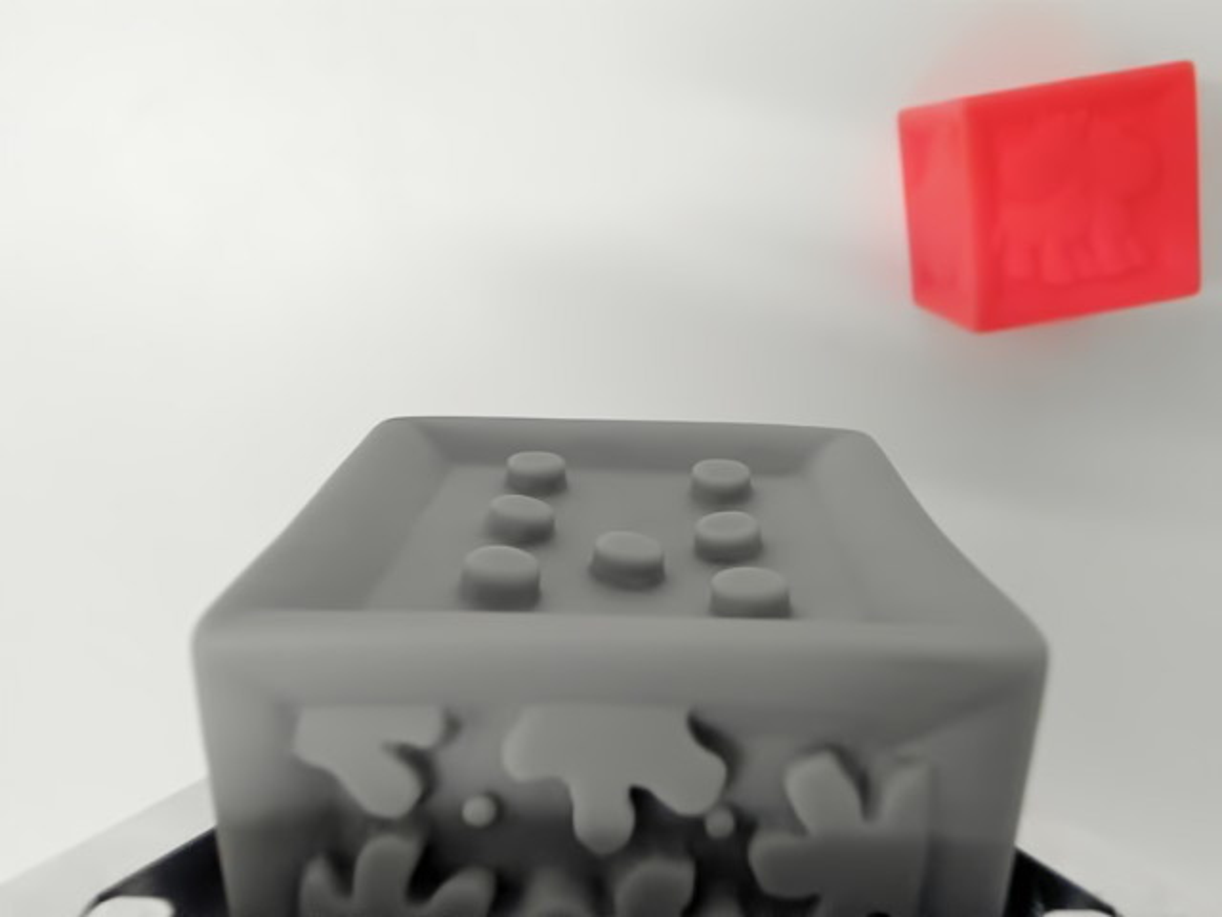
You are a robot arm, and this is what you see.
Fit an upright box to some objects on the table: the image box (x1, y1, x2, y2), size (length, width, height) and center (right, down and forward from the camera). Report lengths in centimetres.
red rubber block: [899, 61, 1201, 331], [5.7, 5.4, 5.3], [10.9, -6.8, 25.1] cm

